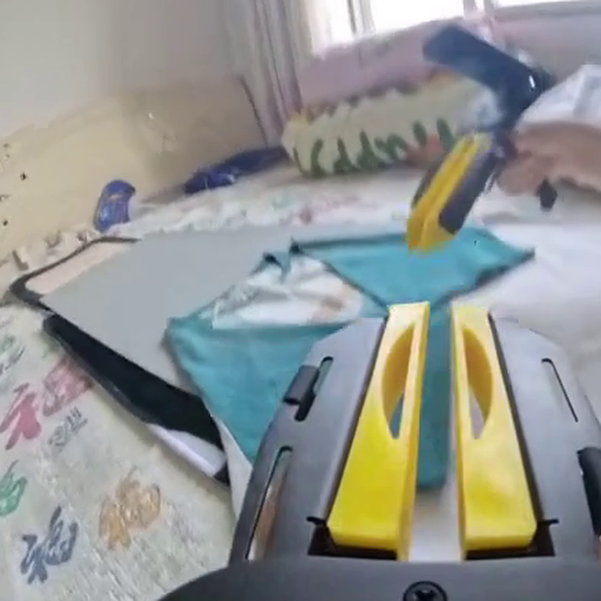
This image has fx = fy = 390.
which nearer the spot at pixel (403, 73) or the spot at pixel (267, 59) - the spot at pixel (403, 73)
which nearer the spot at pixel (414, 35) or the spot at pixel (565, 490) - the spot at pixel (565, 490)
which nearer the spot at pixel (270, 35) or the spot at pixel (513, 497) - the spot at pixel (513, 497)
the spot at pixel (582, 109) observed depth - 0.7 metres
the spot at pixel (267, 59) ↔ the spot at pixel (270, 35) distance - 0.2 metres
estimated 3D distance, the spot at pixel (513, 497) to the spot at pixel (582, 109) - 1.0 metres
